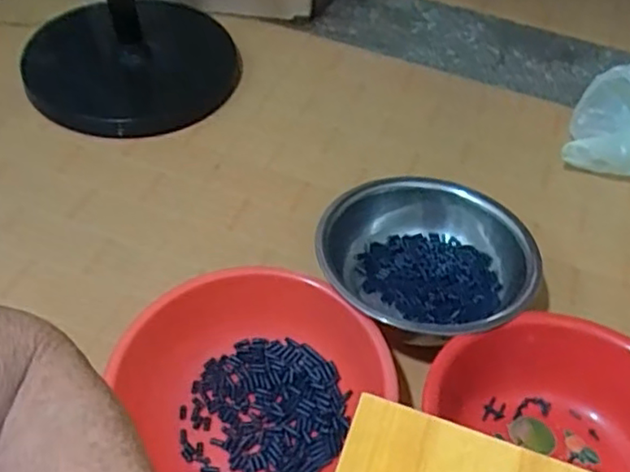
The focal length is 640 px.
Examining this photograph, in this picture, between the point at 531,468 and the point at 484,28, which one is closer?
the point at 531,468

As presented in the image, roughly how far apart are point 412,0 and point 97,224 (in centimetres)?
91.4

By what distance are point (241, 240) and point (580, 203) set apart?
64.3 centimetres

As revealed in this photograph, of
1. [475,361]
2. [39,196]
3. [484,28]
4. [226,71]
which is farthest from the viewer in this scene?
[484,28]

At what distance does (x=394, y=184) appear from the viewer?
1041mm

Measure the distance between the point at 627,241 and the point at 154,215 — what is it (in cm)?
83.7

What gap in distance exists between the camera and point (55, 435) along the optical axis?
0.909 feet

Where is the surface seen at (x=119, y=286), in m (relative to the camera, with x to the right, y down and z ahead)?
(-0.303, 0.078, 1.011)

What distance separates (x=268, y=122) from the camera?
4.023ft

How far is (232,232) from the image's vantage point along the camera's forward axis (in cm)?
103.6

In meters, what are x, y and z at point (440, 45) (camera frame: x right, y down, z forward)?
(0.286, -0.436, 1.448)

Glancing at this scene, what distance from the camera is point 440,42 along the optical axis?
1.451 meters

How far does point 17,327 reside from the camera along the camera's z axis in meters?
0.306

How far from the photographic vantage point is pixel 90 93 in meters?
1.252

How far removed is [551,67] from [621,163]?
38.5 cm

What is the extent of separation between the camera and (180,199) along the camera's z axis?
109.4 cm

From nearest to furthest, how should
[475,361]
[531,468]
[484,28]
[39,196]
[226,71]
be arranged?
[531,468]
[475,361]
[39,196]
[226,71]
[484,28]

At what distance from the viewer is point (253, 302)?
88.8cm

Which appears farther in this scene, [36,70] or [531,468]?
[36,70]

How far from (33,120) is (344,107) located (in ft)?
1.913

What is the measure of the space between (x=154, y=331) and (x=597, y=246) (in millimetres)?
781

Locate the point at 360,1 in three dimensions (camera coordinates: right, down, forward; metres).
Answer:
(0.106, -0.544, 1.481)

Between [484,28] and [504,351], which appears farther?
[484,28]
